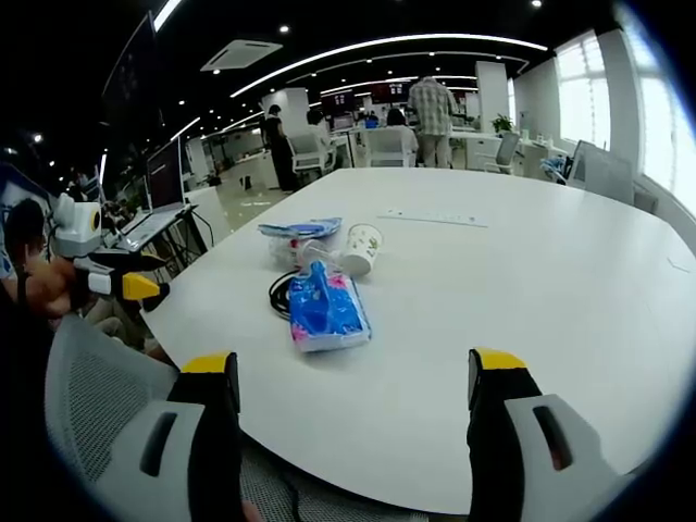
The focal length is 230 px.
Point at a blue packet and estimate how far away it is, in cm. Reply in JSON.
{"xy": [327, 314], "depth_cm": 29.0}
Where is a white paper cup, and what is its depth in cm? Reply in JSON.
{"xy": [365, 239], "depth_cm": 40.5}
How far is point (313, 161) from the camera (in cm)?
285.2
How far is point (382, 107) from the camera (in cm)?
278.2
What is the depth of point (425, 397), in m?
0.21
